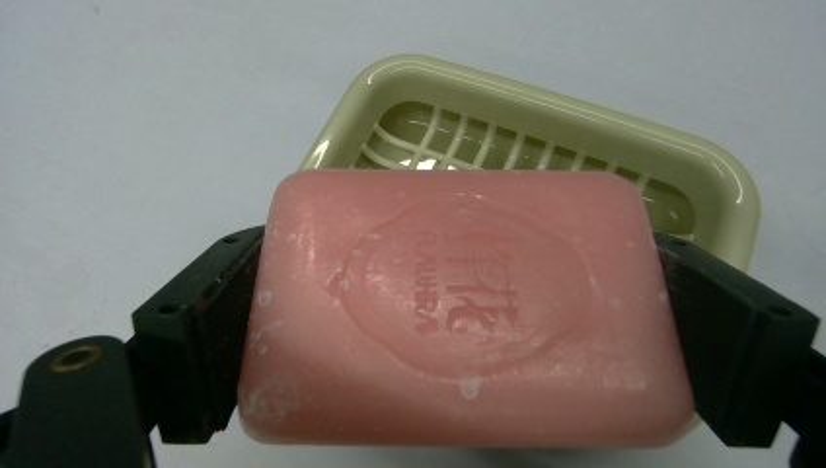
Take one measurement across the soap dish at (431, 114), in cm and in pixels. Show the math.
Physical span ≈ 12.1 cm
Opposite edges: (337, 106), (759, 202)
Span in pixels = √((759 − 337)² + (202 − 106)²) = 433 px
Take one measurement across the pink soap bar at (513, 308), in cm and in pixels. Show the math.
Physical span ≈ 7.2 cm
Opposite edges: (254, 306), (669, 310)
Span in pixels = √((669 − 254)² + (310 − 306)²) = 415 px
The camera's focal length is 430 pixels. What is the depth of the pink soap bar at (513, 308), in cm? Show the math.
Distance from the camera = focal length × physical span / span in pixels = 430 × 7.2 / 415 = 7.5 cm
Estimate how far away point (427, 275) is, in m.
0.072
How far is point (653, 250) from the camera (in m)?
0.078
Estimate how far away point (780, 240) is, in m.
0.136
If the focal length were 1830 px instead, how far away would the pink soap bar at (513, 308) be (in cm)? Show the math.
Distance from the camera = focal length × physical span / span in pixels = 1830 × 7.2 / 415 = 31.7 cm
